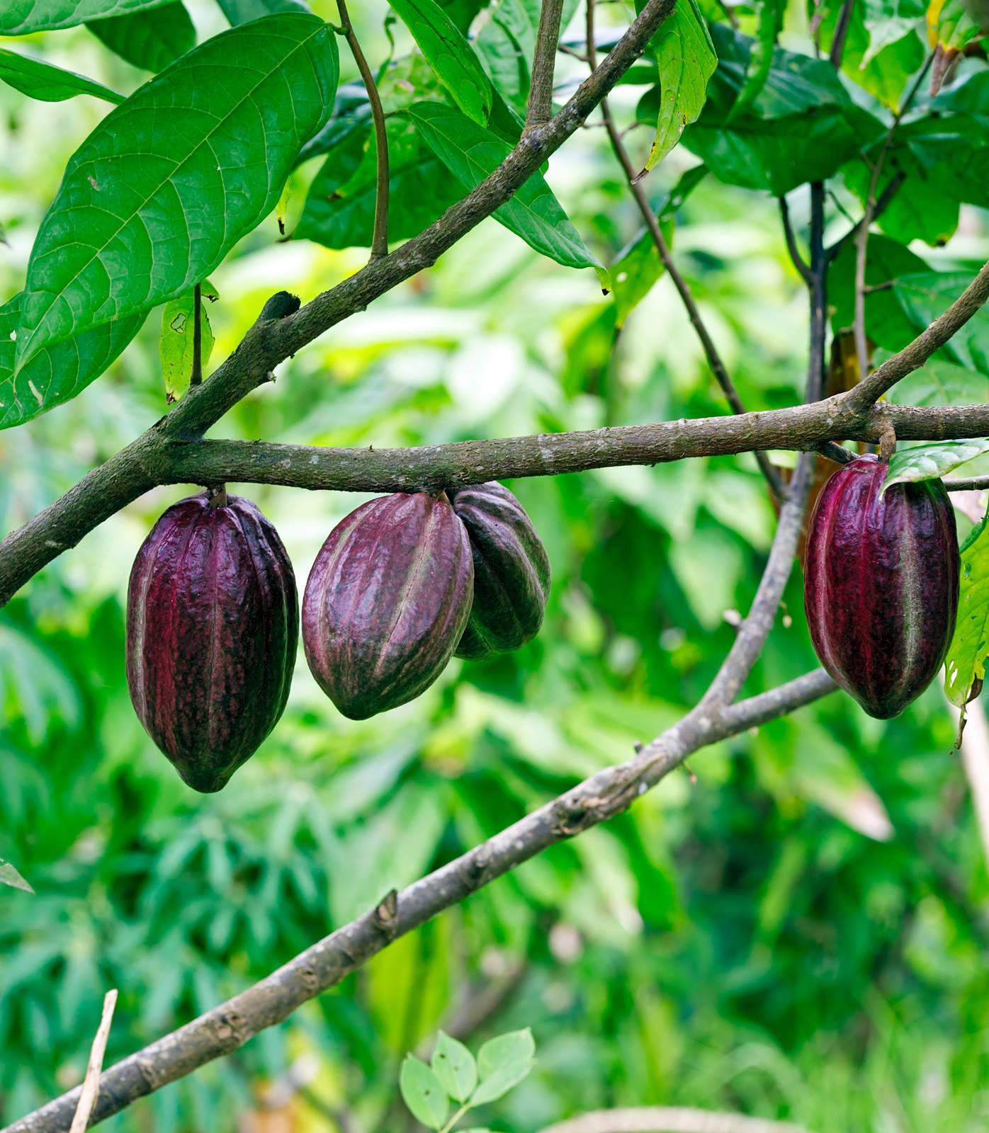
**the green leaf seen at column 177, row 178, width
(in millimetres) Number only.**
94

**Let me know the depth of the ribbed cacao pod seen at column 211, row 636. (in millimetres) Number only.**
989

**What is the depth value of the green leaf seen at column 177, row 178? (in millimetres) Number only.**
959

